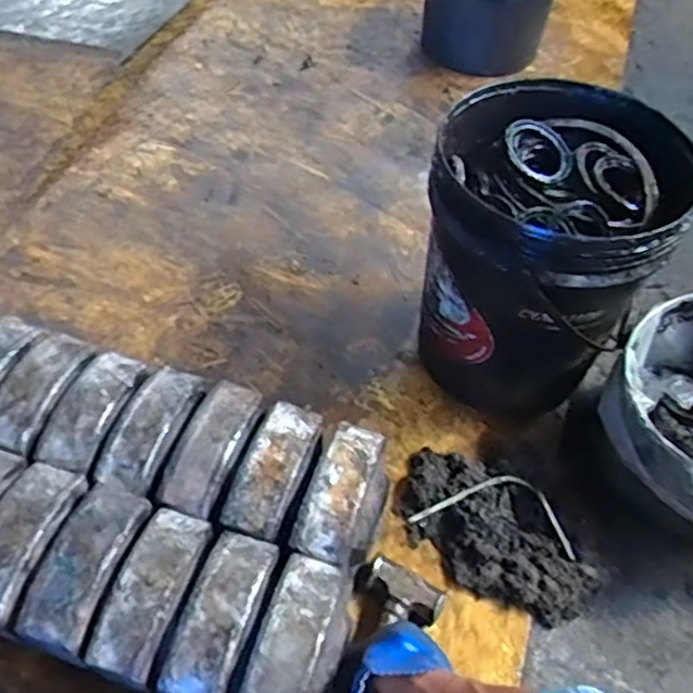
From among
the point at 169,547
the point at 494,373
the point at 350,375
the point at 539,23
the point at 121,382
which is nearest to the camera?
the point at 169,547

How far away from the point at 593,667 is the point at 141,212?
105.7 centimetres

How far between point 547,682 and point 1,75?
156.2cm

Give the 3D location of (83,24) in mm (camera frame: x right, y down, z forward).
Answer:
(-656, -802, 1705)

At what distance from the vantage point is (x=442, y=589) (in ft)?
2.977

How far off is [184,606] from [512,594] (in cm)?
42.4

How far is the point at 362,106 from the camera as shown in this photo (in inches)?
65.41

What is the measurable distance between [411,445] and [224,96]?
98.8 cm

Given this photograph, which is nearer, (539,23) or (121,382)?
(121,382)

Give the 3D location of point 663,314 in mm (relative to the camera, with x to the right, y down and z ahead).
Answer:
(474, -48, 1036)

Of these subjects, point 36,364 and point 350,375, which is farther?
point 350,375

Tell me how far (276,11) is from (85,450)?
1522 mm

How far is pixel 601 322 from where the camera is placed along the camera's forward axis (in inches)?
35.55

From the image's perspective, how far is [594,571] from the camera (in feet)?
2.913

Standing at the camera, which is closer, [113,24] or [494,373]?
[494,373]

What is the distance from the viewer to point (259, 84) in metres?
1.638

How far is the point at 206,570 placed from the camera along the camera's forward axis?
0.720 metres

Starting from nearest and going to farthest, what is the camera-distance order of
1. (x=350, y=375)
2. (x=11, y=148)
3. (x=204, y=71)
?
1. (x=350, y=375)
2. (x=11, y=148)
3. (x=204, y=71)

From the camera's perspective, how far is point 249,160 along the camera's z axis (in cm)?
145.5

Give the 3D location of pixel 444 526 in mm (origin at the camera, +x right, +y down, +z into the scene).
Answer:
(132, 240, 933)

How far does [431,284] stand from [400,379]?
19.3 centimetres

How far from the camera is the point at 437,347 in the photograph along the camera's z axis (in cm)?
107.1

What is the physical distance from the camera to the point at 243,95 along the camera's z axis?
5.264 feet
